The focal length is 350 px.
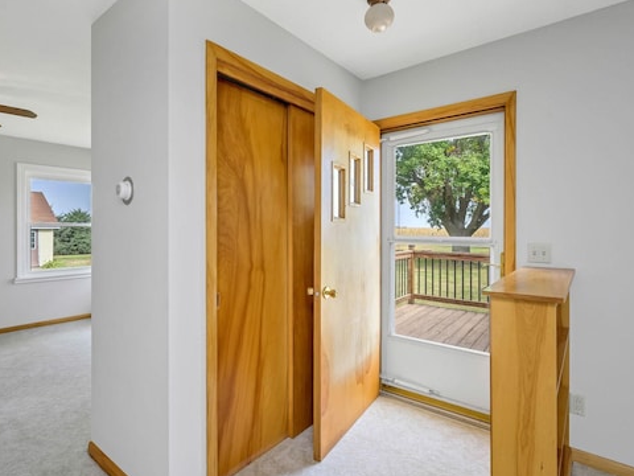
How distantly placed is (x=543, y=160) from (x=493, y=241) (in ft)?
1.80

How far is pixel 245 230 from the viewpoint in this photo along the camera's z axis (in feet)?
6.11

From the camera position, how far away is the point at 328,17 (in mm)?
1880

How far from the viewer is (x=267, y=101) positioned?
198cm

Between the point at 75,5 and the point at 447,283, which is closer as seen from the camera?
the point at 75,5

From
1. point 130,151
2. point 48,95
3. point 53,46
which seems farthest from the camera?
point 48,95

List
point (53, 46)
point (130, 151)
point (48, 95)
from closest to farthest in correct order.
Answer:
point (130, 151), point (53, 46), point (48, 95)

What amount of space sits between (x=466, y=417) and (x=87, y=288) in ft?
16.4

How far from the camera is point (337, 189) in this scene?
2.04 metres

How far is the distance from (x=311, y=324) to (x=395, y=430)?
820 mm

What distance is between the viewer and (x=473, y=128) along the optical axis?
7.52 feet

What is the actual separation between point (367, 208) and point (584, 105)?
128 centimetres

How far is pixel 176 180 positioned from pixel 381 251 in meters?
1.66

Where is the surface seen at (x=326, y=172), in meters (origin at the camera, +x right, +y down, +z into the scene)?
(0.05, -0.35, 1.90)

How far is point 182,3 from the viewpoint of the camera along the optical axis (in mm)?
1449

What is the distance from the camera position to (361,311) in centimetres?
231

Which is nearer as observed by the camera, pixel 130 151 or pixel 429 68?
pixel 130 151

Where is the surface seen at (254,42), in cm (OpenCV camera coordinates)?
(-32, -99, 178)

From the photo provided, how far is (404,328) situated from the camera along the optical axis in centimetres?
267

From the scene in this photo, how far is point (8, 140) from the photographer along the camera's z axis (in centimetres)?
421

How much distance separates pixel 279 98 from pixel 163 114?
0.75 meters

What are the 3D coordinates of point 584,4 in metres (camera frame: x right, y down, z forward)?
(1.35, -1.17, 1.78)

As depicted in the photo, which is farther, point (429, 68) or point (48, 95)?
point (48, 95)
